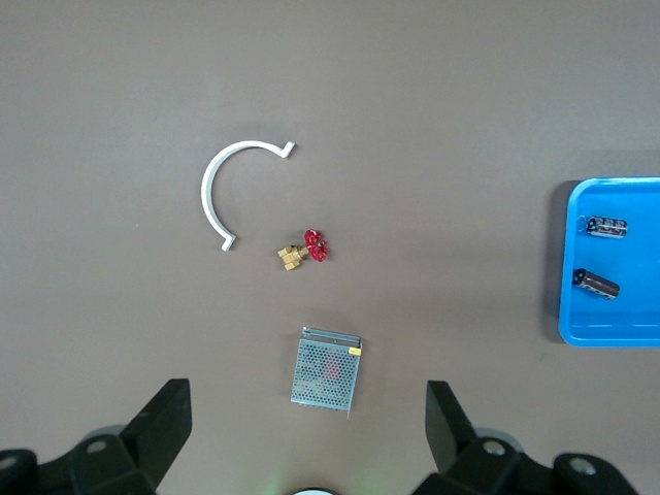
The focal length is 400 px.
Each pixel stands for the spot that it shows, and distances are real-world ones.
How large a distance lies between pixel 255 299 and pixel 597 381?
1.936 ft

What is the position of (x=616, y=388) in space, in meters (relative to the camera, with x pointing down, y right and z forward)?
(0.229, 0.476, 0.666)

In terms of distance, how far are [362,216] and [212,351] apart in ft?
1.121

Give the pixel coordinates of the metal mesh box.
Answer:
(328, 367)

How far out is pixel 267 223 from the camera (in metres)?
0.644

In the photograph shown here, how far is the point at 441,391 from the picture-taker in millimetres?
140

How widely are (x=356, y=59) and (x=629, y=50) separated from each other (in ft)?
1.322

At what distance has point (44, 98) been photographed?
2.052 ft

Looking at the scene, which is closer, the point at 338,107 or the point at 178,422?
the point at 178,422

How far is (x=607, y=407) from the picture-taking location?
672 mm

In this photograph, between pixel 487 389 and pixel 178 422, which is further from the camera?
pixel 487 389

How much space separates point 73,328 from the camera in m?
0.683

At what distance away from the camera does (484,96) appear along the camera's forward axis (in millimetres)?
603

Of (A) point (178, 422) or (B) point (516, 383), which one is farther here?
(B) point (516, 383)

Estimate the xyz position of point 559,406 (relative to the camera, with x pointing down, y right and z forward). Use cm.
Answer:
(26.4, 38.5, 67.5)

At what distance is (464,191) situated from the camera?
62.6 cm

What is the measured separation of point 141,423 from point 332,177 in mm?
542

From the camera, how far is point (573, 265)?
2.078 feet
